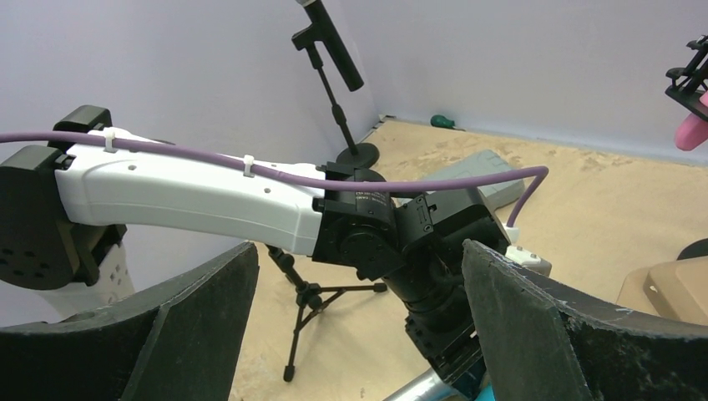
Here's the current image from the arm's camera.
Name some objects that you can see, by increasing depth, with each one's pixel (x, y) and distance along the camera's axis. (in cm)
- beige box: [678, 290], 22.9 cm
- black tripod: [308, 293], 54.3 cm
- dark green object: [437, 120], 87.7 cm

